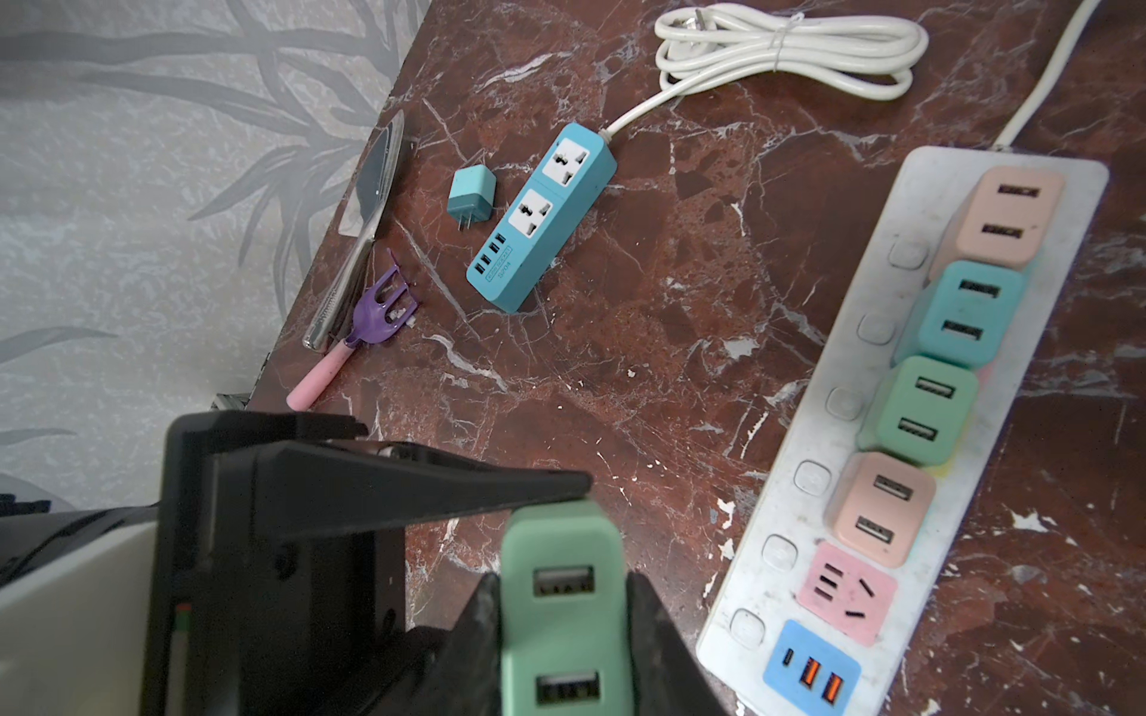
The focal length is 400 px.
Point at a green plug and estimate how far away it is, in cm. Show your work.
Position in the image: (567, 662)
Edges: (501, 608), (627, 607)
Size in pixels = √((627 − 501)² + (608 − 607)²) = 126 px
Actual size ≈ 2.5 cm
Distance = focal length × actual size / size in pixels = 400 × 2.5 / 126 = 7.9 cm
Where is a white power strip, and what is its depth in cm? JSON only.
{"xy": [940, 172], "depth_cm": 22.0}
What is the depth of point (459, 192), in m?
0.406
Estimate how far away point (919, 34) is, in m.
0.244
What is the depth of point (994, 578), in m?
0.202
